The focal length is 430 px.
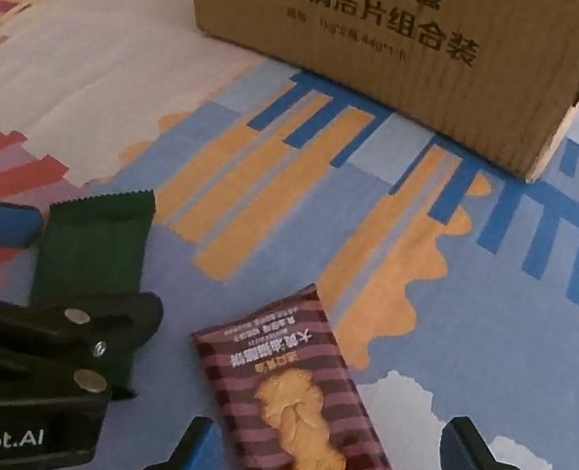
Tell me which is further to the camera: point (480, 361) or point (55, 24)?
point (55, 24)

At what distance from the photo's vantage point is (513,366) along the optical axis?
0.14 metres

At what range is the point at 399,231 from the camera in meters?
0.17

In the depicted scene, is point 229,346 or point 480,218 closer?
point 229,346

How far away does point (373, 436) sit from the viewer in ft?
0.38

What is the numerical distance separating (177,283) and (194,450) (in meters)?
0.08

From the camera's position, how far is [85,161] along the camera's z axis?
203mm

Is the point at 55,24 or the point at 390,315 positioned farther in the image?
the point at 55,24

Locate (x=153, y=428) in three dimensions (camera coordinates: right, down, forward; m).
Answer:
(-0.046, 0.061, 0.126)

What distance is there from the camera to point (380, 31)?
0.602 ft

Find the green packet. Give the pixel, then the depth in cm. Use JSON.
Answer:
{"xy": [95, 253], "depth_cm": 15.5}

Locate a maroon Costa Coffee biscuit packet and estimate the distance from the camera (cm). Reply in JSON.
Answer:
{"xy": [307, 431], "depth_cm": 11.7}

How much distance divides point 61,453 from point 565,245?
0.663ft

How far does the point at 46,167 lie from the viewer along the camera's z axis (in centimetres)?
20.3

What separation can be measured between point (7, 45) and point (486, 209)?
1.371 feet

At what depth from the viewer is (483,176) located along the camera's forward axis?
0.626 feet

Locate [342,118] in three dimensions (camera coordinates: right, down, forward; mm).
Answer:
(26, -60, 213)

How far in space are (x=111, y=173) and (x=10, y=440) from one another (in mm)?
153

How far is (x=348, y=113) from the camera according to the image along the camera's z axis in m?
0.22
